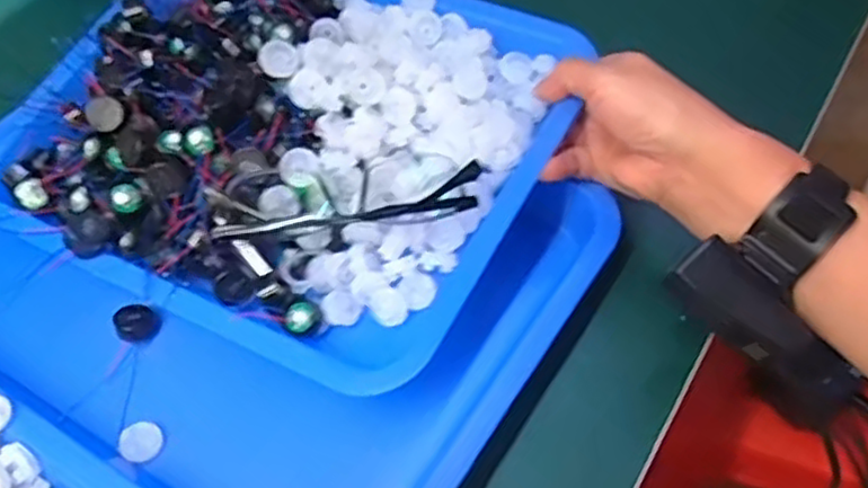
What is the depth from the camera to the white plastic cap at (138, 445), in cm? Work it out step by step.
Edges: (117, 443), (165, 443)
Physical size parallel to the image plane ≈ 2.5 cm
Size in pixels = 165 − 117 = 48 px
Focal length ≈ 770 px
Depth = focal length × physical size ÷ size in pixels = 770 × 2.5 ÷ 48 = 40.1 cm
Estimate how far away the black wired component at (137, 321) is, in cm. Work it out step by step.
Edges: (112, 322), (162, 322)
Physical size parallel to the image plane ≈ 2.8 cm
Size in pixels = 162 − 112 = 50 px
Depth = focal length × physical size ÷ size in pixels = 770 × 2.8 ÷ 50 = 43.1 cm
